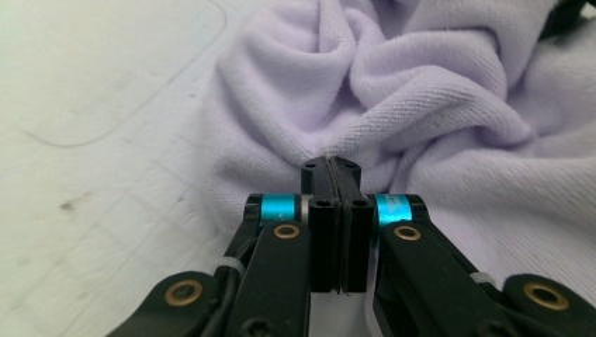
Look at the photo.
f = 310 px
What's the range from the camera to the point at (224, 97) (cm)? 14.6
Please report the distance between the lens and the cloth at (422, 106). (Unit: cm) 11.1
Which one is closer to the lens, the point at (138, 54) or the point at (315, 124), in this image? point at (315, 124)
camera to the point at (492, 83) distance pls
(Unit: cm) 13.6
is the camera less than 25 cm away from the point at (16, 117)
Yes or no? yes
